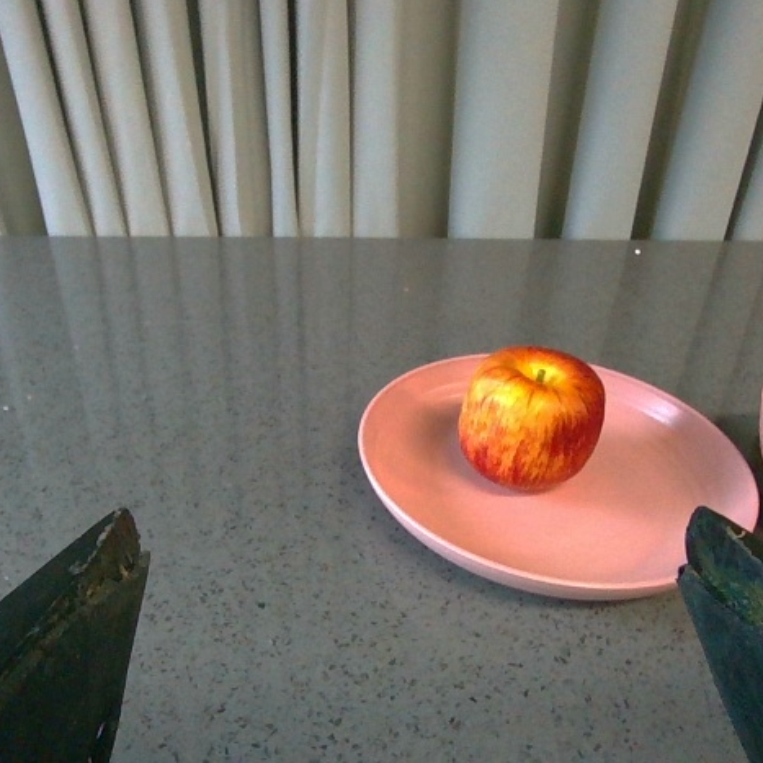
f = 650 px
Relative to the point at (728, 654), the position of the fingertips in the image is higher.
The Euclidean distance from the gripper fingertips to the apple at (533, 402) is 21.6 centimeters.
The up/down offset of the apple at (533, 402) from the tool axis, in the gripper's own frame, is 9.0 centimeters down.
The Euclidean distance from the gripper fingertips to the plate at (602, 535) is 24.5 centimeters.
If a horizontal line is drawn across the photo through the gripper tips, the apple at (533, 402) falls above it.
